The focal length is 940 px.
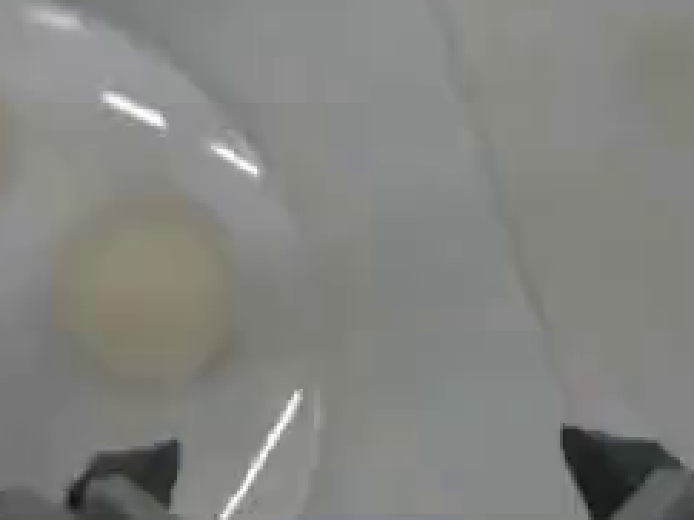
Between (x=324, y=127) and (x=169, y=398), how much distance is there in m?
0.17

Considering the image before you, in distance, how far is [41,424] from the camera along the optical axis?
0.39 metres

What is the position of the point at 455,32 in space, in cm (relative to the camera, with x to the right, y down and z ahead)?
(6.6, -13.9, 56.7)

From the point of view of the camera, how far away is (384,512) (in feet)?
1.54

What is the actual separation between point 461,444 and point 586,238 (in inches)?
5.20

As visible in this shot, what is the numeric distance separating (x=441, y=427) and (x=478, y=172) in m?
0.15

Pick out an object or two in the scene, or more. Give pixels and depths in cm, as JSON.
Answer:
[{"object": "plate", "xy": [241, 150], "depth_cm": 46.0}]

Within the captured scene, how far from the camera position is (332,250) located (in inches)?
19.33

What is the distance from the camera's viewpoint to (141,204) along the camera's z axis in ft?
1.43

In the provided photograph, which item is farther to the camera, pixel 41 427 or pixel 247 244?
pixel 247 244

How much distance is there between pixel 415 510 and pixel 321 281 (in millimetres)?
125

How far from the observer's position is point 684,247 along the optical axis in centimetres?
47.0

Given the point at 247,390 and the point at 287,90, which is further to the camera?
the point at 287,90

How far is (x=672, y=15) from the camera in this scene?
1.479 ft

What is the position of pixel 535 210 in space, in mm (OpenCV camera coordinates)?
(109, -29, 544)

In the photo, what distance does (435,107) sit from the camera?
0.55 meters

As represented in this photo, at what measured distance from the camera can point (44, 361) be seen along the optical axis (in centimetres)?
40.1

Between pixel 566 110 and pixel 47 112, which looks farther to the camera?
pixel 566 110
